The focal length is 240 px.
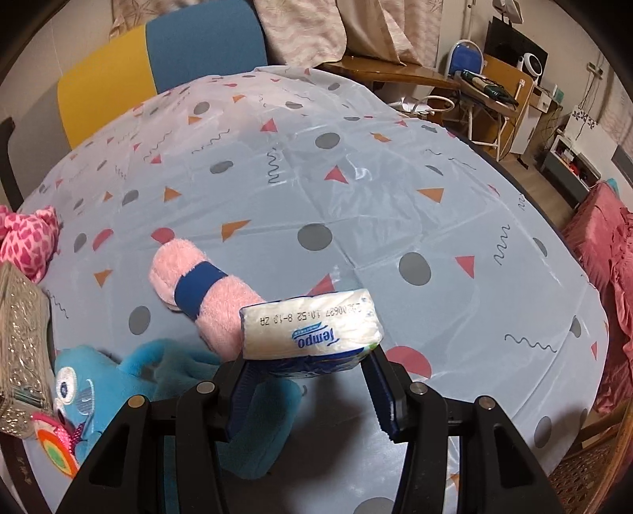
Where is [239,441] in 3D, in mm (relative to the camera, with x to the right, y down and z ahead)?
(-36, 84, 99)

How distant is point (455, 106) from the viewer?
3.344 feet

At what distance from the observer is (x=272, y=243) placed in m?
0.213

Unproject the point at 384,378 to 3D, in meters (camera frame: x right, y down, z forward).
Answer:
(0.028, 0.039, 0.083)

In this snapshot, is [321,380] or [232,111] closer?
[321,380]

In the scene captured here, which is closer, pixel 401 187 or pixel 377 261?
pixel 377 261

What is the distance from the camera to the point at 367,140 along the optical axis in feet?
0.951

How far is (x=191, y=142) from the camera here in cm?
29.6

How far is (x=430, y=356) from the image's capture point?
15.6 centimetres

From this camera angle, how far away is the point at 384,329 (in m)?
0.171

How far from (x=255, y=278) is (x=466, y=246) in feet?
0.673

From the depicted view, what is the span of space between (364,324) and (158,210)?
26.7cm

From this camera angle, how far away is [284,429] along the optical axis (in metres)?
0.108

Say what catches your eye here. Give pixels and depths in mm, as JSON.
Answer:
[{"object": "white plastic-wrapped tissue pack", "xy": [313, 324], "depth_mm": 91}]

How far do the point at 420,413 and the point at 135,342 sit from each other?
214 mm

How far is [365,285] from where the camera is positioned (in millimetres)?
190

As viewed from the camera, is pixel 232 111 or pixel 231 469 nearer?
pixel 231 469

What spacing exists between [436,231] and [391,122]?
0.243m
